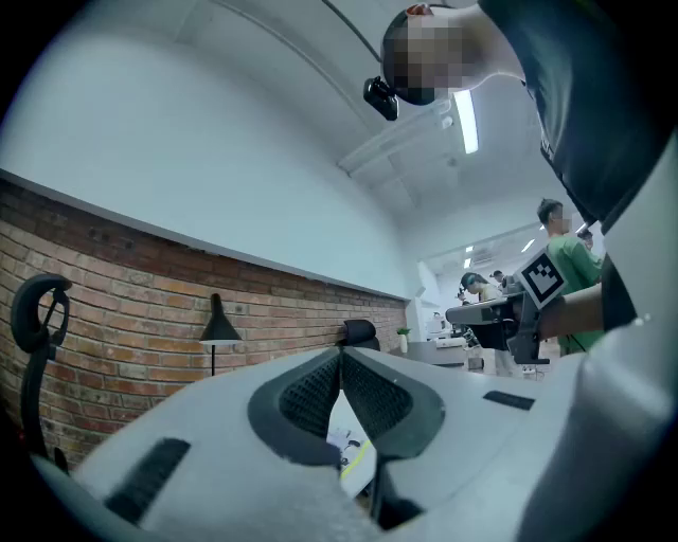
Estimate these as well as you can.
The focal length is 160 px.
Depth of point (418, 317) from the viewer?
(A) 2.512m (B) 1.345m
(A) 2.512m
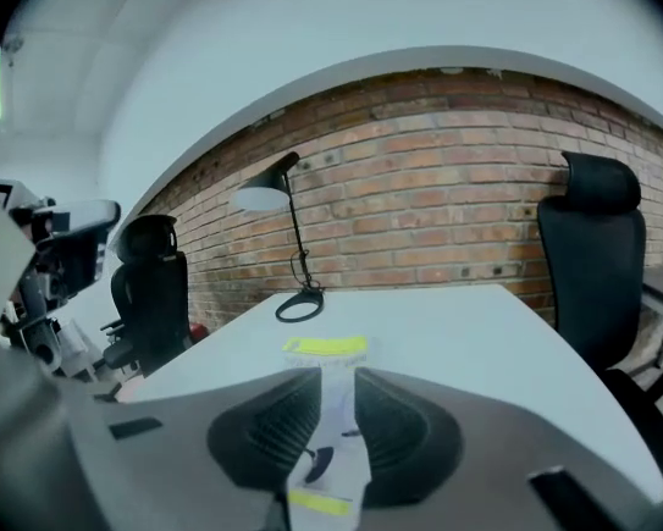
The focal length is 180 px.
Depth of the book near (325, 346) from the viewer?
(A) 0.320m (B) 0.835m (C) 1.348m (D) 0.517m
(A) 0.320m
